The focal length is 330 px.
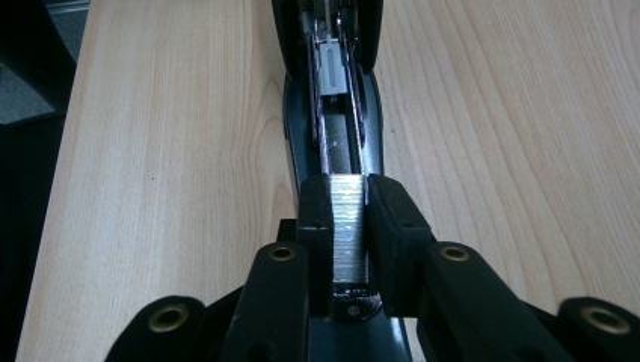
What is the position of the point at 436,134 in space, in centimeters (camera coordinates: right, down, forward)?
(6.5, -2.6, 17.9)

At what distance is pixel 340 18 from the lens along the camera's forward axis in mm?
156

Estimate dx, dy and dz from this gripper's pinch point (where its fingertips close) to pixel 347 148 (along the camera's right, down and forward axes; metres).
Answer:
(0.003, -0.022, 0.022)

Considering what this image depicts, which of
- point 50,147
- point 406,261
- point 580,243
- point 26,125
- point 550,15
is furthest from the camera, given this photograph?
point 26,125

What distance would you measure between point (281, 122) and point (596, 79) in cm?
18.2

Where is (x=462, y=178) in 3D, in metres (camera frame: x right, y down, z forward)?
(0.075, -0.002, 0.169)

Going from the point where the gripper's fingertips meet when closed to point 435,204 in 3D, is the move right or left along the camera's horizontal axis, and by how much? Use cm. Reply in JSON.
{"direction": "right", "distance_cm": 5.0}

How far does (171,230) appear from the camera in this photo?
0.17 meters

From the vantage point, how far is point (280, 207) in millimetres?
169

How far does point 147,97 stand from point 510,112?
8.43 inches

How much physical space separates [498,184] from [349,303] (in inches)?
3.91

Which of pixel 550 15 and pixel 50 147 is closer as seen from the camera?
pixel 550 15

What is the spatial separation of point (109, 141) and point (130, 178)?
30 millimetres

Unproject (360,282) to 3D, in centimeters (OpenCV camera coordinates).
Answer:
(1.3, 3.1, 10.1)

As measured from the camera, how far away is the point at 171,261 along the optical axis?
0.532 ft

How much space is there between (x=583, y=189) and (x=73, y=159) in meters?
0.28

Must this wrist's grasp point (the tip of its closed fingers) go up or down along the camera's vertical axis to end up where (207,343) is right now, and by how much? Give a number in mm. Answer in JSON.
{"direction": "down", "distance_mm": 21}

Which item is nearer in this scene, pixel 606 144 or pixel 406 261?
pixel 406 261

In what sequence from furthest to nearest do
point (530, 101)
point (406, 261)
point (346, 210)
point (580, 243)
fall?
1. point (530, 101)
2. point (580, 243)
3. point (346, 210)
4. point (406, 261)

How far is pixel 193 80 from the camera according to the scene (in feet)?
0.67

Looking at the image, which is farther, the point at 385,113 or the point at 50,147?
the point at 50,147

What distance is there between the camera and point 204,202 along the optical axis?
17.3 cm

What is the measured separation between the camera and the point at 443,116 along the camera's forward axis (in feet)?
0.60

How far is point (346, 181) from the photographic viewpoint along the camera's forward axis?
0.361 ft

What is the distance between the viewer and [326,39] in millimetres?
154

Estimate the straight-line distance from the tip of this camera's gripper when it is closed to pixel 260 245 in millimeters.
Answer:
67

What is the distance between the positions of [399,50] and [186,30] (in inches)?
5.56
